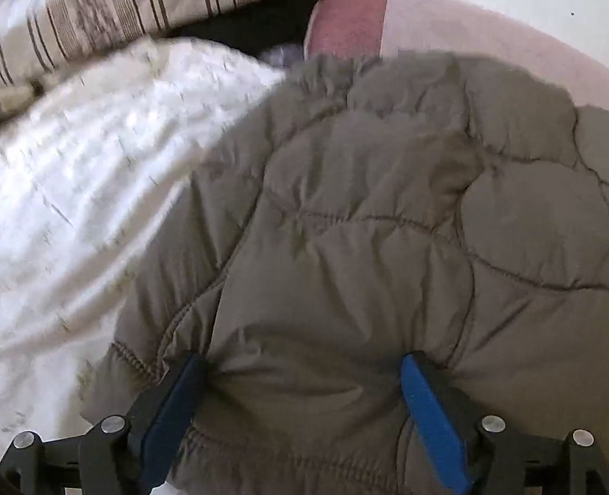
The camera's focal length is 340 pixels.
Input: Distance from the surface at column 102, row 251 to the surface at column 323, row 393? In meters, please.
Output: Estimated: 0.189 m.
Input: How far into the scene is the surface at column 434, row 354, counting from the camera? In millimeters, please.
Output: Roughly 106 mm.
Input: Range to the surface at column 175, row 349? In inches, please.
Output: I'd estimate 4.3 in.
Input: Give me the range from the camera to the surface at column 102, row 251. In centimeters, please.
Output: Maybe 20.7 cm.
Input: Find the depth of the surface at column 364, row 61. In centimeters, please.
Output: Close to 22.8 cm.
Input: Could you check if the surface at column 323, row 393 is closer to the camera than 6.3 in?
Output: yes
